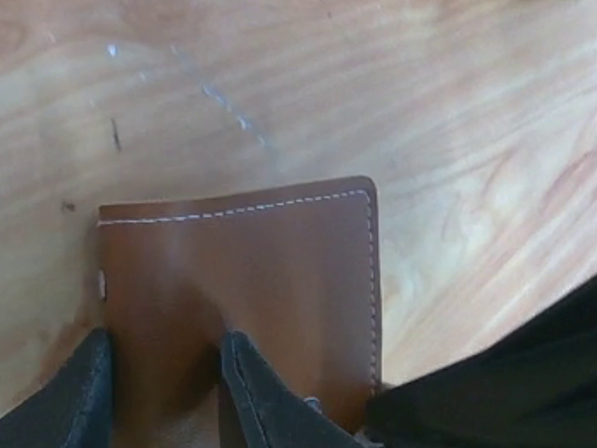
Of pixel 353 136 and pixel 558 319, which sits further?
pixel 353 136

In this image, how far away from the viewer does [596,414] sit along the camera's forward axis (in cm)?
13.6

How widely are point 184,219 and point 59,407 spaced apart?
0.176ft

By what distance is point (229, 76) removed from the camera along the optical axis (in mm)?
175

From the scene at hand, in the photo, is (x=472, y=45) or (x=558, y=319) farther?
(x=472, y=45)

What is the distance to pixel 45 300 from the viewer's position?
14.0 cm

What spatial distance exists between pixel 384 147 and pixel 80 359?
0.413ft

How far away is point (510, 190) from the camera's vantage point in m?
0.28

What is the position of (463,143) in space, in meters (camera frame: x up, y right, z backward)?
(0.026, 0.052, -0.254)

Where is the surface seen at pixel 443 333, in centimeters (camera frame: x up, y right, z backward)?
(-3.6, 4.5, -25.0)

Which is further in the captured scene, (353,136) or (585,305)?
(353,136)

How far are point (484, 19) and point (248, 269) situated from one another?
5.90 inches

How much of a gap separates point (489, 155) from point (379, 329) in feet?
0.37

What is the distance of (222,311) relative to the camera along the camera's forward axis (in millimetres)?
147

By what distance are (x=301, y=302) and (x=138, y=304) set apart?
0.04 m

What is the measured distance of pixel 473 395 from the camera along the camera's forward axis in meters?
0.15

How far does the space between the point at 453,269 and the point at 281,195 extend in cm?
11.1

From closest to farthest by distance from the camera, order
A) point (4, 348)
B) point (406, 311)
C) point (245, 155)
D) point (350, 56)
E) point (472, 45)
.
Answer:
1. point (4, 348)
2. point (245, 155)
3. point (350, 56)
4. point (406, 311)
5. point (472, 45)

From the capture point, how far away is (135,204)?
142 mm

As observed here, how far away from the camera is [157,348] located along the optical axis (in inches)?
5.47

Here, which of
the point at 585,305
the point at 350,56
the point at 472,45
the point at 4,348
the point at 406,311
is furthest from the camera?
the point at 472,45

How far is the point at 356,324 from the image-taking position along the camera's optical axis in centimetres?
17.1

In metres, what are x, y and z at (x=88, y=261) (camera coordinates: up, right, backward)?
(-0.008, -0.043, -0.147)
